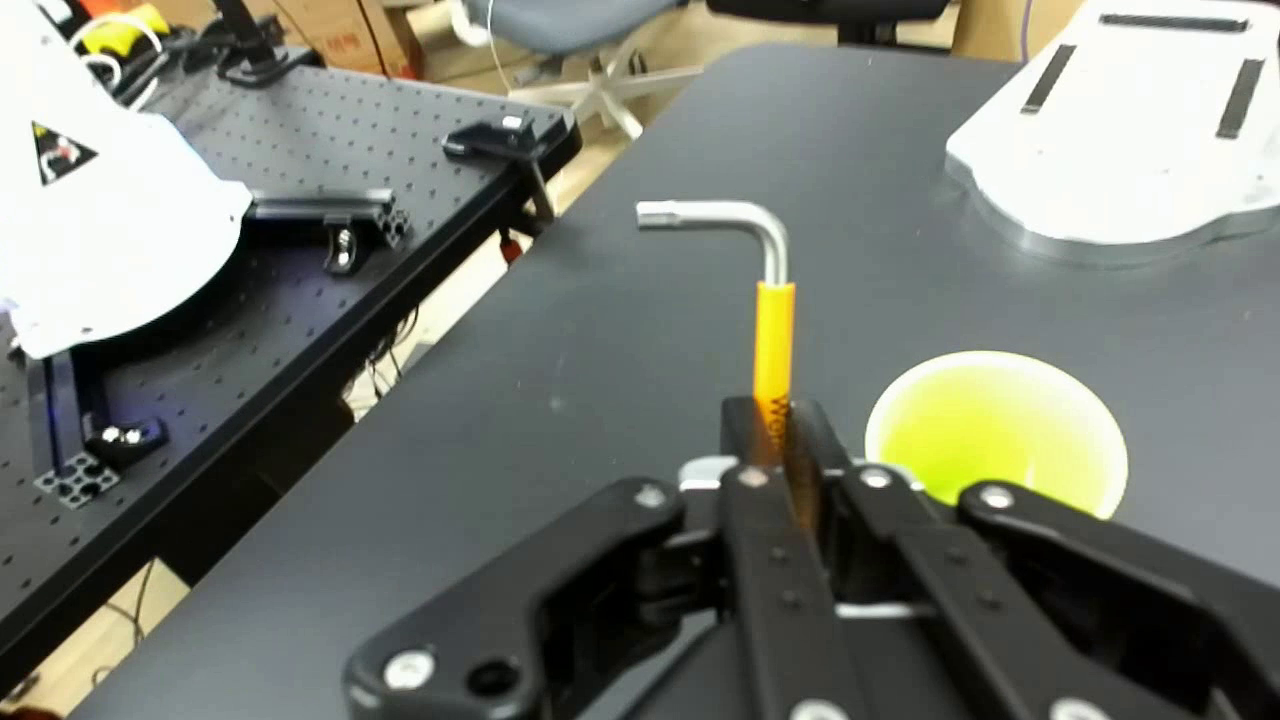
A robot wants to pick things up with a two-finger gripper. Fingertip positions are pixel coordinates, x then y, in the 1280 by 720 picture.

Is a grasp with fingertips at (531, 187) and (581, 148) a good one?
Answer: No

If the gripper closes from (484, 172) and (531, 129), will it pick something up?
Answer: Yes

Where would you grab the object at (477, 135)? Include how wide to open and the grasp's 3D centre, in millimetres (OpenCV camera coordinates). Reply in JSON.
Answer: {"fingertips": [[491, 177], [551, 130]], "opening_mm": 69, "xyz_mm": [-97, -169, 588]}

